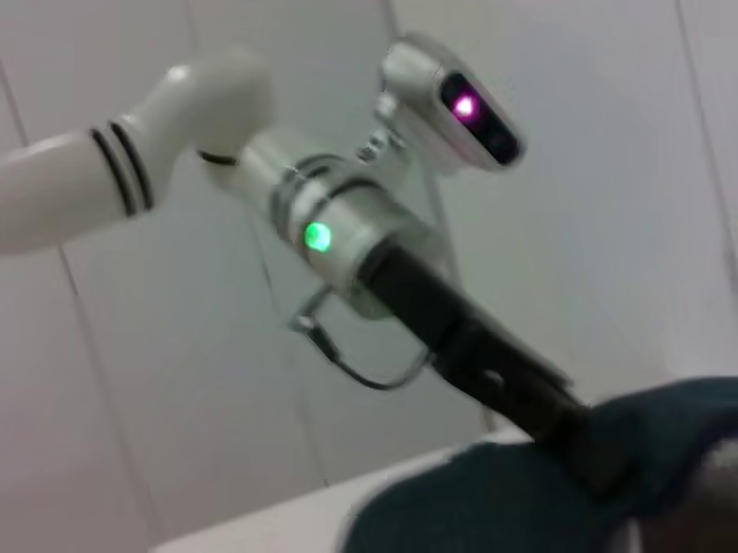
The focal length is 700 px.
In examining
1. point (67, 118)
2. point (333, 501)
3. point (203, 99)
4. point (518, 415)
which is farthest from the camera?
point (67, 118)

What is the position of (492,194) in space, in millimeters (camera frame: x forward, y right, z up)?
(1033, 172, 126)

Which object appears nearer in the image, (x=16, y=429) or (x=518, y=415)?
(x=518, y=415)

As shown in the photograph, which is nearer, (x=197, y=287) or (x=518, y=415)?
(x=518, y=415)

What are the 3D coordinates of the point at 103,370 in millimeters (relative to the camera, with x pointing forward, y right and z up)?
(1280, -498, -167)

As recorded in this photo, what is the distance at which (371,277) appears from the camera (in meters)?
0.316

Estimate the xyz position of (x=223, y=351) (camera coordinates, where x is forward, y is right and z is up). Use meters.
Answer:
(1.285, -0.282, -0.134)

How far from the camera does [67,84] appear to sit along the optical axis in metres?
1.220

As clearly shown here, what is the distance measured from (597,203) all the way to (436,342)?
546 millimetres

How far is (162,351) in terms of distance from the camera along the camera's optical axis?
1279 mm

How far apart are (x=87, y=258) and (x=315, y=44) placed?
1.827 feet

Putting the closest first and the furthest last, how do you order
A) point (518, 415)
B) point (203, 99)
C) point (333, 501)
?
1. point (518, 415)
2. point (203, 99)
3. point (333, 501)

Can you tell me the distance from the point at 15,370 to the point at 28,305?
0.407ft

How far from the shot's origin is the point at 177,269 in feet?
4.110

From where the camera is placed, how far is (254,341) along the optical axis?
4.214 feet

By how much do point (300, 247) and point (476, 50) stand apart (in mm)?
708

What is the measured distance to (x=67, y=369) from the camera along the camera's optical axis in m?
1.277

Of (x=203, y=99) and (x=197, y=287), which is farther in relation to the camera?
(x=197, y=287)

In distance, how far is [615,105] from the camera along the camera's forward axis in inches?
27.89

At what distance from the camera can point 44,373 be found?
4.191 ft

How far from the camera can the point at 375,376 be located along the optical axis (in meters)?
1.315

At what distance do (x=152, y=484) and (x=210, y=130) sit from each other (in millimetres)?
1083

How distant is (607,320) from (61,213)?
627 millimetres
